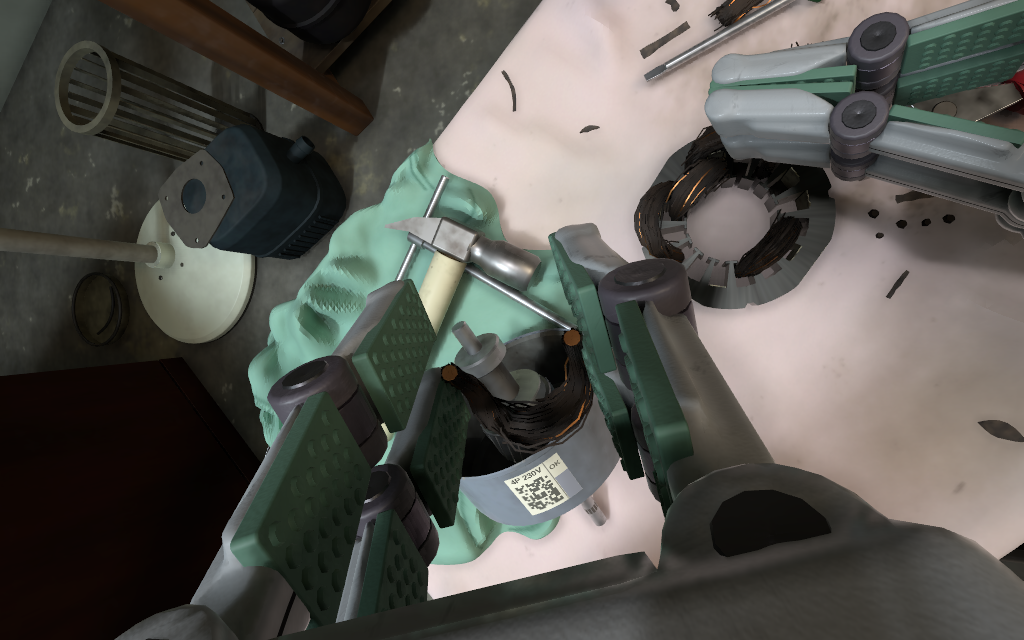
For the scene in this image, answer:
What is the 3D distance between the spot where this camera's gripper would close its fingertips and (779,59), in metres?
0.146

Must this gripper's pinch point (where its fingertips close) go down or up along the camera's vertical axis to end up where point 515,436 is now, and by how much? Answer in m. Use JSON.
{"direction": "down", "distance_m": 0.028}

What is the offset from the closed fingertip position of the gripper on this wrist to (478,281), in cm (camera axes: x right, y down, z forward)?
(-2.2, -3.8, 20.5)

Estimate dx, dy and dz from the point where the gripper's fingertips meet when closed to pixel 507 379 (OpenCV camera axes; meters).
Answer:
(-0.001, 0.020, 0.117)

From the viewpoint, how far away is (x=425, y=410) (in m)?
0.127

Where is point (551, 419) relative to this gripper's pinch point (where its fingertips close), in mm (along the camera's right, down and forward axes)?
(14, 22, 27)

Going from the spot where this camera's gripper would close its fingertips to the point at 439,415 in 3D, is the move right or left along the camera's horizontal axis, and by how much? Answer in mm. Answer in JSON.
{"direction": "left", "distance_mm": 18}

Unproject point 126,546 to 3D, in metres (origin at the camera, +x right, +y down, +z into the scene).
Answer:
(-0.582, 0.342, 0.721)

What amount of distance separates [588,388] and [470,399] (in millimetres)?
40

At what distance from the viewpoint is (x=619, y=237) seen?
302 mm

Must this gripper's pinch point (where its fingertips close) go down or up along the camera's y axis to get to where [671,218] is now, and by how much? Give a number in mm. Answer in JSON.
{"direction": "up", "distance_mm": 68}

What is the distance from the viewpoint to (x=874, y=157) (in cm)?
17.7

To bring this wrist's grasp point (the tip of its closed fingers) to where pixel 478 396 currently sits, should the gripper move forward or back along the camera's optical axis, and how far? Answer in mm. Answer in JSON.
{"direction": "forward", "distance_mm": 33}

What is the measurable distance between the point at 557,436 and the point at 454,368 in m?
0.043

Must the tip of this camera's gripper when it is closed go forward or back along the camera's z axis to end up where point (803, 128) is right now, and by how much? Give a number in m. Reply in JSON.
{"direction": "forward", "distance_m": 0.039}

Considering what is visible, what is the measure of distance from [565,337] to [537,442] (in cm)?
4.2

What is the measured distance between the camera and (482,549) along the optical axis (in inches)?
12.99

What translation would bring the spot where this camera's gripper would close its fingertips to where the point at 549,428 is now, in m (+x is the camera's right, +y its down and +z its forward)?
(0.014, 0.024, 0.026)

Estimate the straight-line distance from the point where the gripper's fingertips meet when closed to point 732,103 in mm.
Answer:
131

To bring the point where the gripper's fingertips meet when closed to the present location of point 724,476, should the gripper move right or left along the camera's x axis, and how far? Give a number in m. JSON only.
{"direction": "right", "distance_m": 0.020}
